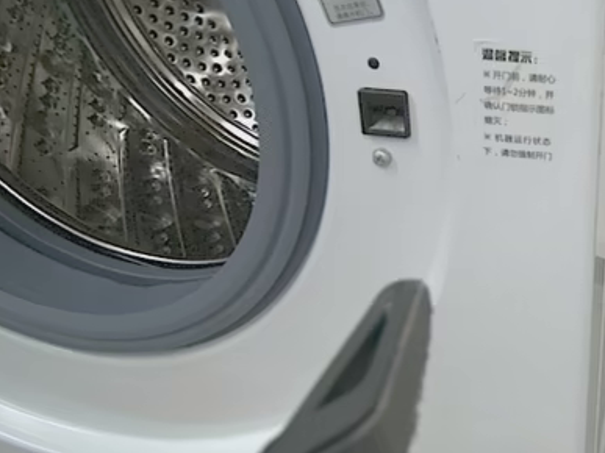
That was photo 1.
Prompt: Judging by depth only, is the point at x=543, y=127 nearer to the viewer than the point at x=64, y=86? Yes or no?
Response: Yes.

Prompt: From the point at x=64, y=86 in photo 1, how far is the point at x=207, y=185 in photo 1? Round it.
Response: 15 cm.

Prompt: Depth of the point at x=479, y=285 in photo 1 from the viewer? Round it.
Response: 36 cm.

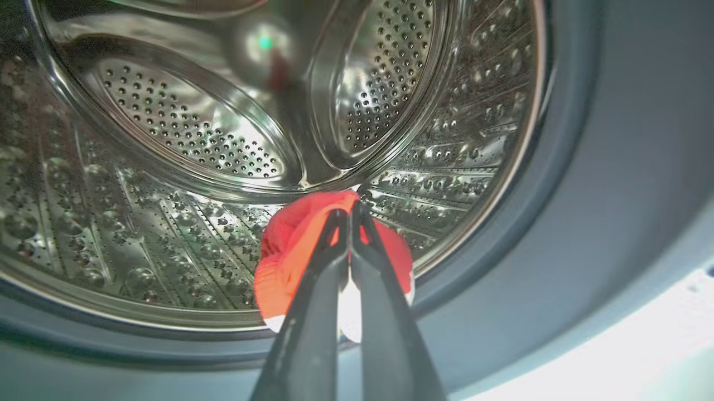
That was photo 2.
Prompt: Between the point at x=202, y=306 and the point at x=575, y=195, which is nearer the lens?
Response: The point at x=575, y=195.

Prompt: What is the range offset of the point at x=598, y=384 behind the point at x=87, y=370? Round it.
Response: 3 cm.

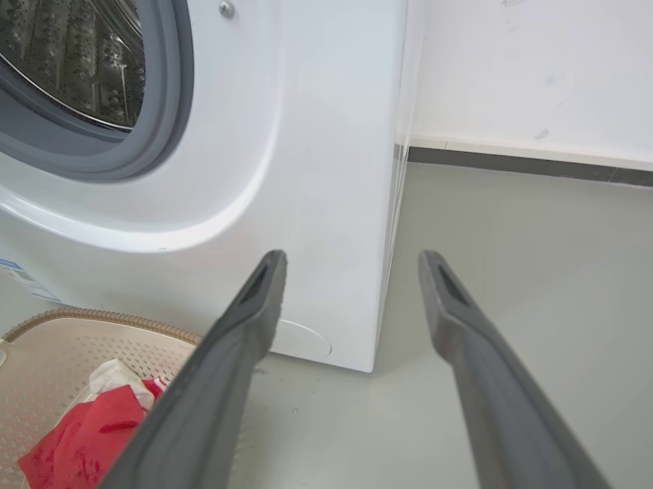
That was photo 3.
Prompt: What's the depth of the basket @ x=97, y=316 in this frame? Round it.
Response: 43 cm.

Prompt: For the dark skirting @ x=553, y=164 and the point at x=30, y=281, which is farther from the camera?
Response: The dark skirting @ x=553, y=164.

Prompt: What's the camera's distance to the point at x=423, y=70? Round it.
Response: 71 cm.

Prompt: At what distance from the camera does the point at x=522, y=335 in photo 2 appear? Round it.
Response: 16 cm.

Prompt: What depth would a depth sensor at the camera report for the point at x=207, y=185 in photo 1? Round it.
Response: 83 cm.

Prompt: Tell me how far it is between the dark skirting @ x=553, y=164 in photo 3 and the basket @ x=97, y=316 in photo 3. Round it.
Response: 93 cm.

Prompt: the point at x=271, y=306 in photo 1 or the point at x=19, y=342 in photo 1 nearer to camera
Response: The point at x=271, y=306 in photo 1.

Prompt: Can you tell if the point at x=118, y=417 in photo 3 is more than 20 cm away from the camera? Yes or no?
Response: Yes.

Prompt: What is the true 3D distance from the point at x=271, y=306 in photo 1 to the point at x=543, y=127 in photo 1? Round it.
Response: 20 cm.

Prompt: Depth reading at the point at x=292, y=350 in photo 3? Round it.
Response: 48 cm.

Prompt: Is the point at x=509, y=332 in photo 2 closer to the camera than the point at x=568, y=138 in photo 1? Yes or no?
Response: Yes.

